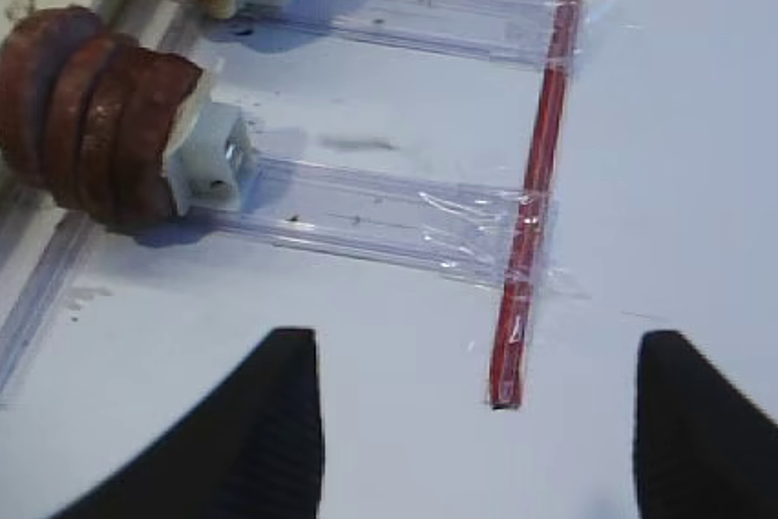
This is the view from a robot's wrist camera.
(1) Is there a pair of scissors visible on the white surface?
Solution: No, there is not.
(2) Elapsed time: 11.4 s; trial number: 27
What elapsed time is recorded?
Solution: The recorded elapsed time is 11.4 s.
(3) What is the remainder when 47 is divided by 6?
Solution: The remainder when 47 is divided by 6 is 5.
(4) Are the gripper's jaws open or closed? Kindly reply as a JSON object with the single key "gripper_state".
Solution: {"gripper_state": "open"}
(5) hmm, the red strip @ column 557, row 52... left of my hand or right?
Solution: Going by the photo, right.
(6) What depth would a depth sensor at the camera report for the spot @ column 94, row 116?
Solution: I'd say 293 mm.
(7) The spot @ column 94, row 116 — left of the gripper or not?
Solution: yes
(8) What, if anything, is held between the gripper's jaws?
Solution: Nothing.
